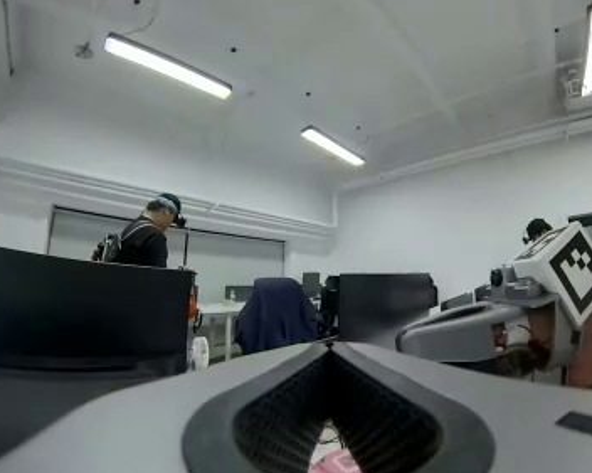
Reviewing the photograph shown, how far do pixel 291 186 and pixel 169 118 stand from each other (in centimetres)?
227.4

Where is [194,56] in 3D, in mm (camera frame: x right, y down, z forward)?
(-1192, -1974, 2369)

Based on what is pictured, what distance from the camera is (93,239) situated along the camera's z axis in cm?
289.8

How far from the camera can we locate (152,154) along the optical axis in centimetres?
310.7

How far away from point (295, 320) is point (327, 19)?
8.674ft

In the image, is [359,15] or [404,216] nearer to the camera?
[359,15]

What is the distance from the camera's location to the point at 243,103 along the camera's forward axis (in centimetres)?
316.6

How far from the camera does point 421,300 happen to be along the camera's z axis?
0.897m

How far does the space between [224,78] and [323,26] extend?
1.359m

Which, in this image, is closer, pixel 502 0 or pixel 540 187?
pixel 502 0

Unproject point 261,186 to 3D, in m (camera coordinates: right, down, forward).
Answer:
(-0.575, -0.824, 4.107)

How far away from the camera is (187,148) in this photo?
3421mm

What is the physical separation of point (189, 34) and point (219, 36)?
0.320 metres

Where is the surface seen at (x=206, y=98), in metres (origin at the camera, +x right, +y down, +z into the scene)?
(-1.244, -1.815, 3.048)

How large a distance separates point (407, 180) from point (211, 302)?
147.98 inches

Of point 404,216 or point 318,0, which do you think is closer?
point 318,0

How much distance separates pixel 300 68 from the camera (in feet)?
8.432

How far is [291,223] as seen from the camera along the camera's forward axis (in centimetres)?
421.2

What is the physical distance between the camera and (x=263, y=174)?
4148 millimetres

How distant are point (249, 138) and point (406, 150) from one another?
8.762 ft

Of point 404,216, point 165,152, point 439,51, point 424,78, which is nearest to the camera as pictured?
point 439,51

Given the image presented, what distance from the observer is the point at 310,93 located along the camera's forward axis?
2.980 m

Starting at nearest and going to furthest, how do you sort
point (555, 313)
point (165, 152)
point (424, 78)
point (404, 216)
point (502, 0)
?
point (555, 313)
point (502, 0)
point (424, 78)
point (165, 152)
point (404, 216)
